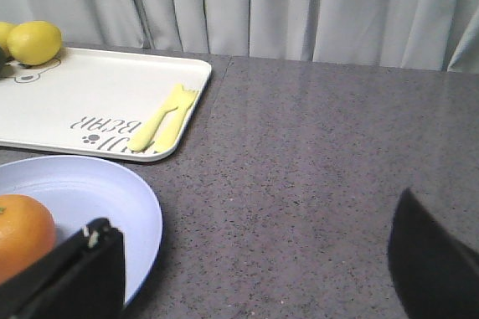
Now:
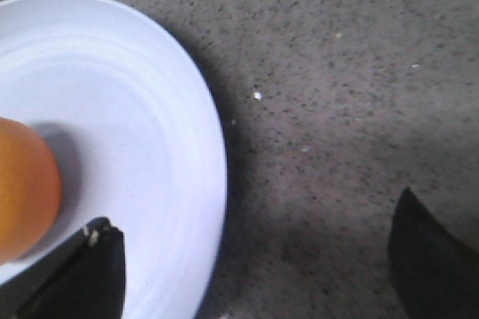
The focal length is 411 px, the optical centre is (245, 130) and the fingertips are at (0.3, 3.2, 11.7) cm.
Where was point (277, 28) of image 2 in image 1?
[199, 193]
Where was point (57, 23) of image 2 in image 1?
[73, 172]
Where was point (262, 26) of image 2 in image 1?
[191, 191]
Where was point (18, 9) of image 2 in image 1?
[50, 162]
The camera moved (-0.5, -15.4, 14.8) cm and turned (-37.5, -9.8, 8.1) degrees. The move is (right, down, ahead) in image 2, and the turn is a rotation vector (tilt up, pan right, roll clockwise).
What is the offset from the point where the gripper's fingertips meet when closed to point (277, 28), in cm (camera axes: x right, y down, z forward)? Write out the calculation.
In image 1: (199, 193)
Lens distortion: small
With the camera's turn undone = (199, 193) rotated by (37.5, 9.8, -8.1) degrees = (260, -94)
Disparity in y = -94 - 28 = -122 px
Pixels from centre = -94 - 130 = -224 px
Depth = (focal length × move down - pixels from centre × move ahead) / disparity = (411 × (-15.4) - (-224) × 14.8) / (-122) = (-6329.4 - (-3315.2)) / (-122) = -3014.2 / (-122) = 24.7 cm
Right of the camera = (x - centre x) × depth / focal length = (277 - 245) × 24.7 / 411 = 1.9 cm
Down from the camera = (y - centre y) × depth / focal length = (28 - 130) × 24.7 / 411 = -6.1 cm
From the fingertips = (right, down, depth) - fingertips = (1.9, -6.1, 24.7) - (0.3, 3.2, 11.7) = (1.6, -9.3, 13.0) cm
Between the fingers? no
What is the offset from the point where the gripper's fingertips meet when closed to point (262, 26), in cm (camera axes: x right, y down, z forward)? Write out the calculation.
In image 1: (191, 191)
Lens distortion: small
With the camera's turn undone = (191, 191) rotated by (37.5, 9.8, -8.1) degrees = (251, -95)
Disparity in y = -95 - 26 = -121 px
Pixels from centre = -95 - 130 = -225 px
Depth = (focal length × move down - pixels from centre × move ahead) / disparity = (411 × (-15.4) - (-225) × 14.8) / (-121) = (-6329.4 - (-3330)) / (-121) = -2999.4 / (-121) = 24.8 cm
Right of the camera = (x - centre x) × depth / focal length = (262 - 245) × 24.8 / 411 = 1.0 cm
Down from the camera = (y - centre y) × depth / focal length = (26 - 130) × 24.8 / 411 = -6.3 cm
From the fingertips = (right, down, depth) - fingertips = (1.0, -6.3, 24.8) - (0.3, 3.2, 11.7) = (0.7, -9.5, 13.1) cm
Between the fingers? no
